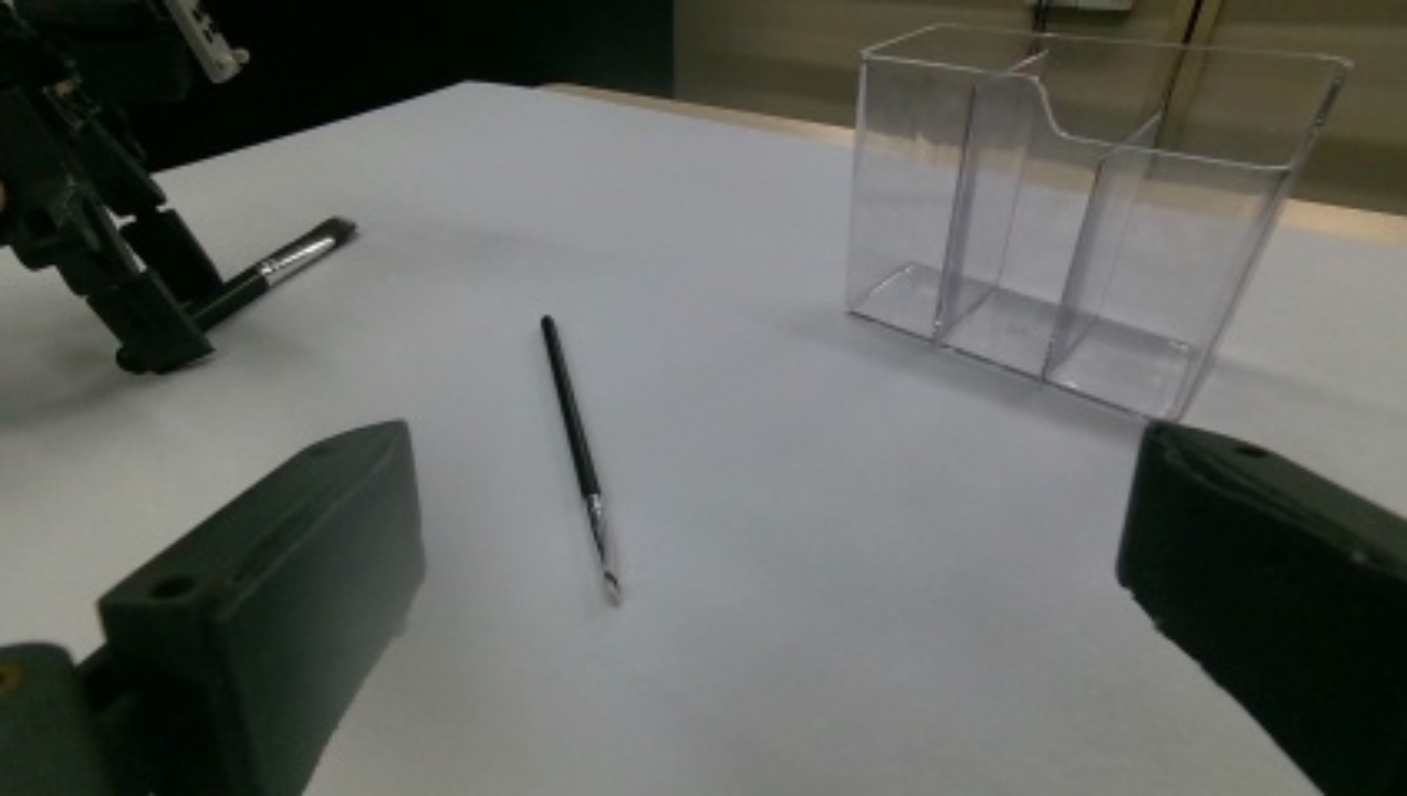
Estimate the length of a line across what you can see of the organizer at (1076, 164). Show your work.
Real size ~ 12.4 cm
Edge pixels: (854, 205), (1264, 238)
Size in pixels = sqrt((1264 - 854)**2 + (238 - 205)**2) = 411 px
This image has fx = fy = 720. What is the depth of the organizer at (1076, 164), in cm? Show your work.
Depth = focal length * real size / size in pixels = 720 * 12.4 / 411 = 21.7 cm
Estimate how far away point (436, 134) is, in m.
0.530
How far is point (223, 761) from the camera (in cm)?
5.5
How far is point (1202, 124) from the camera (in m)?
0.230
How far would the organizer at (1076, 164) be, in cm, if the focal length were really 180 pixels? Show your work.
Depth = focal length * real size / size in pixels = 180 * 12.4 / 411 = 5.4 cm
